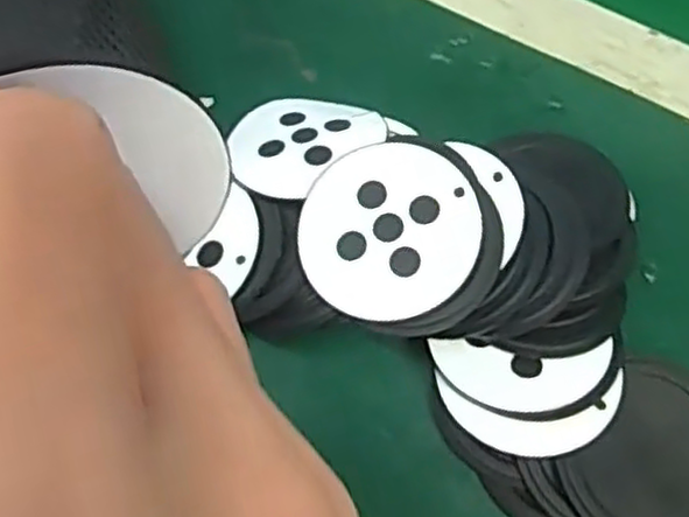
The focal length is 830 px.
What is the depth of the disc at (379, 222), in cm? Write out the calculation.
Edge pixels: (297, 233), (484, 233)
Real size ≈ 6.4 cm
Apparent size = 484 - 297 = 187 px
Depth = focal length * real size / apparent size = 830 * 6.4 / 187 = 28.4 cm
